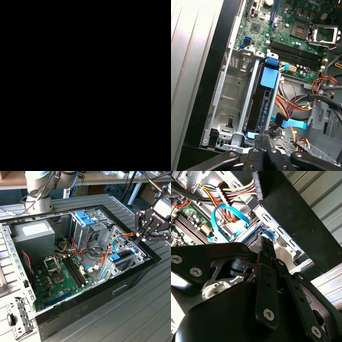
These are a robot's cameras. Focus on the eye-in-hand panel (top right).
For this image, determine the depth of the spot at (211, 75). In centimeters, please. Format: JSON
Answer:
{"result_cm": 17.0}
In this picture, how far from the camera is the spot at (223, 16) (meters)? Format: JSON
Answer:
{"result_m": 0.175}
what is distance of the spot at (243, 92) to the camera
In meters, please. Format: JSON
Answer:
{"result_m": 0.344}
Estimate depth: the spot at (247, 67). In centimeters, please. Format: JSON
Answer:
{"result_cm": 29.5}
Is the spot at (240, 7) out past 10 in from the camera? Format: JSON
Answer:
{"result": false}
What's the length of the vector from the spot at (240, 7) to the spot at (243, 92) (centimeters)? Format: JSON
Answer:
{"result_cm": 20.0}
